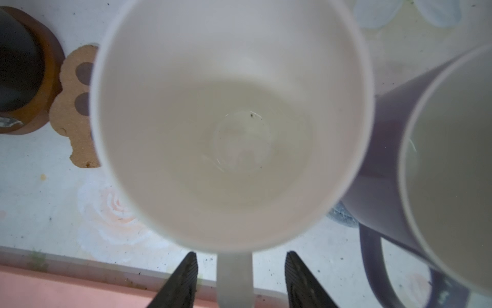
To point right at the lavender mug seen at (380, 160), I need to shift 0.06m to the right and 0.06m up.
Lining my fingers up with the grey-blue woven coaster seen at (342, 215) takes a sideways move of 0.09m to the right.
